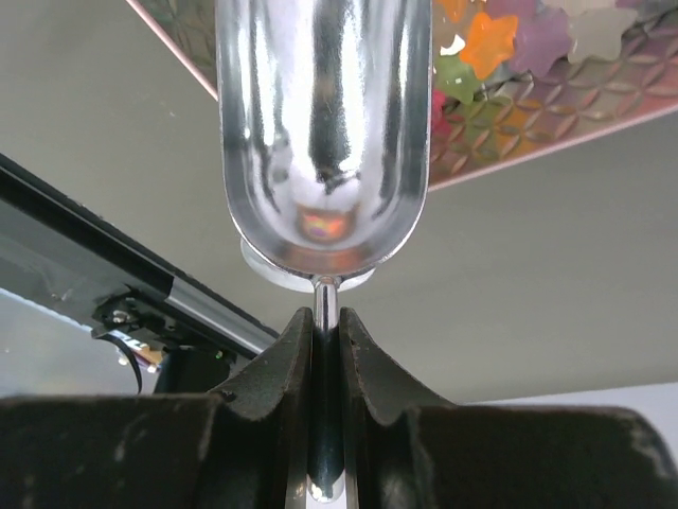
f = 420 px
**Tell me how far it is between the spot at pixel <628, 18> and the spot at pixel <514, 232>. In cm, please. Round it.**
12 centimeters.

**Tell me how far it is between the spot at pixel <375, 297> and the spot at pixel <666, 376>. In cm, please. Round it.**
30 centimeters.

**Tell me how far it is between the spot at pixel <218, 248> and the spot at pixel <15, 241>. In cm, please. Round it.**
15 centimeters.

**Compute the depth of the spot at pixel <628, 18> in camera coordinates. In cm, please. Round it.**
13 centimeters.

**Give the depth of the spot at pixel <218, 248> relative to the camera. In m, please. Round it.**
0.28 meters.

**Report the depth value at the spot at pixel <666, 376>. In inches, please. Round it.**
15 inches.

